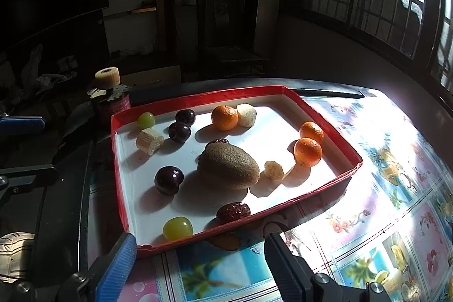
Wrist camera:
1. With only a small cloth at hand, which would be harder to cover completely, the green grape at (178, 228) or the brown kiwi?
the brown kiwi
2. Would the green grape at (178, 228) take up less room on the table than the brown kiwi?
yes
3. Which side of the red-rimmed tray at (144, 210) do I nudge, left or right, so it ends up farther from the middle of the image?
right
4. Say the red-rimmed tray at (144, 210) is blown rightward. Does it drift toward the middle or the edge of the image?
the middle
